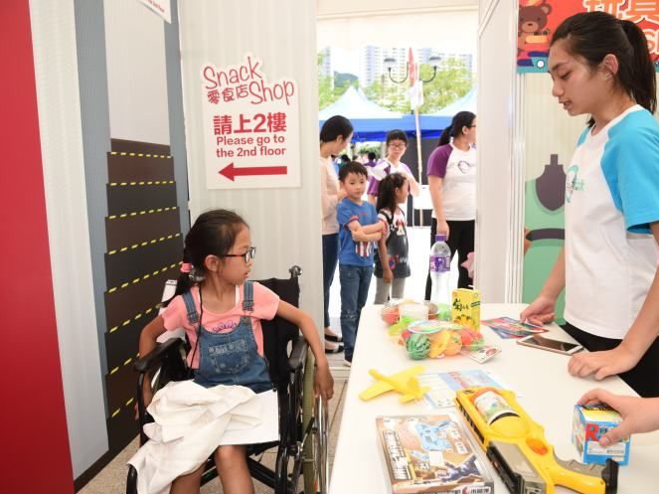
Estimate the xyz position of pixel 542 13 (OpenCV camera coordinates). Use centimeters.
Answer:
(100, -110, 233)

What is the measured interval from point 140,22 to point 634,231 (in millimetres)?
2322

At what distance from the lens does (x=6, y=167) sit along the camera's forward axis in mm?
1703

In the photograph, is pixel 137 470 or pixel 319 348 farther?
pixel 319 348

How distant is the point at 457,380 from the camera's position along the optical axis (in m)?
1.11

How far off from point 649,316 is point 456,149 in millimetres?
2848

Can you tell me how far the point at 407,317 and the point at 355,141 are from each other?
8137 millimetres

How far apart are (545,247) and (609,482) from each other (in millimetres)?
1963

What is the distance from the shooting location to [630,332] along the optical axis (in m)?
1.05

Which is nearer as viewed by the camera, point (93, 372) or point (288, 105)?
point (93, 372)

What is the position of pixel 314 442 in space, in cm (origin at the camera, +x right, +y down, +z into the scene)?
(-6, 75, 191)

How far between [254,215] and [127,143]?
0.82 metres

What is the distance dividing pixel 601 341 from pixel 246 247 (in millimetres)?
1111

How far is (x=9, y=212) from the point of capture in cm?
172

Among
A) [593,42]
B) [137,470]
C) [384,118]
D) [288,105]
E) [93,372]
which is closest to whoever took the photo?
[593,42]

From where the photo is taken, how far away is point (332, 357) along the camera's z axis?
11.3 feet

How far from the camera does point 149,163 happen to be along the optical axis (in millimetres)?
2506

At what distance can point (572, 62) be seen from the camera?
116 cm

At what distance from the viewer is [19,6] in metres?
1.70

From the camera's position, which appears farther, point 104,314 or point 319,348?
point 104,314

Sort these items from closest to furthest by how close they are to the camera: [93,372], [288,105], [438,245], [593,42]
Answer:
[593,42]
[93,372]
[288,105]
[438,245]

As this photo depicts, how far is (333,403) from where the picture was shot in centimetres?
283

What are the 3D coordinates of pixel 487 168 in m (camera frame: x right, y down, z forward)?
(1.00, -0.50, 3.15)
